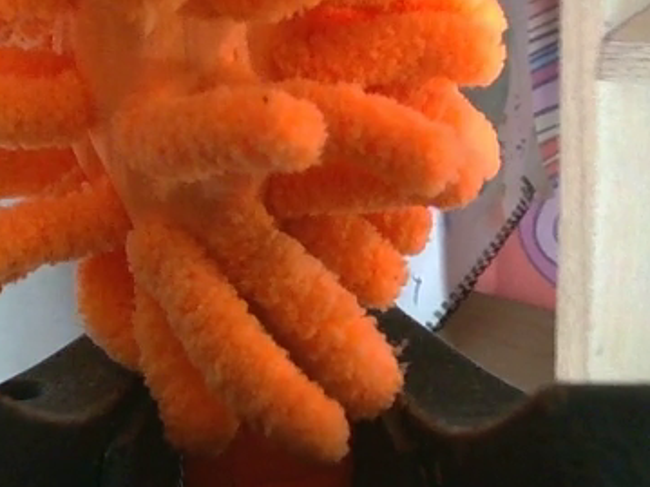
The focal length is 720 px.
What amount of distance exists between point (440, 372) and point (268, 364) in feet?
0.072

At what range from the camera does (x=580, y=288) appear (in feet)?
0.735

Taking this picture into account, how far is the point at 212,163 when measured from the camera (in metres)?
0.069

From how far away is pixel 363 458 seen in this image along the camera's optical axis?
0.273 feet

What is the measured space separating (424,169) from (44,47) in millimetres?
43

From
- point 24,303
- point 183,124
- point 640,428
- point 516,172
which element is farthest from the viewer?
point 516,172

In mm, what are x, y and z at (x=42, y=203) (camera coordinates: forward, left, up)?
(79, 32, 4)

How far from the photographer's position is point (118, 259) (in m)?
0.085

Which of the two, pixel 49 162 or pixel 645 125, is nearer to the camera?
pixel 49 162

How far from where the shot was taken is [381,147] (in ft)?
0.241

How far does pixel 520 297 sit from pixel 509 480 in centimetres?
74.1

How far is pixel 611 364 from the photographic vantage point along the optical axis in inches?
9.95

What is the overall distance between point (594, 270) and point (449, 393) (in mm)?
154

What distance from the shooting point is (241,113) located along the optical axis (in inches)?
2.64

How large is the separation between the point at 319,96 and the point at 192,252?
2.1 cm

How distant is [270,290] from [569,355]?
18.2 cm

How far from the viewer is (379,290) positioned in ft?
0.282

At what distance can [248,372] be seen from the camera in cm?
7.6

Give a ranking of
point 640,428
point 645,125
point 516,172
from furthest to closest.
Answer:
point 516,172, point 645,125, point 640,428

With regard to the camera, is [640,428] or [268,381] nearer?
[640,428]

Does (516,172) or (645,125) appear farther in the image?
(516,172)

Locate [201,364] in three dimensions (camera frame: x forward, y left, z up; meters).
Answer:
(0.077, 0.013, -0.013)

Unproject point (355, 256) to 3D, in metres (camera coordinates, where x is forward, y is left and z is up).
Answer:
(0.083, -0.003, -0.001)
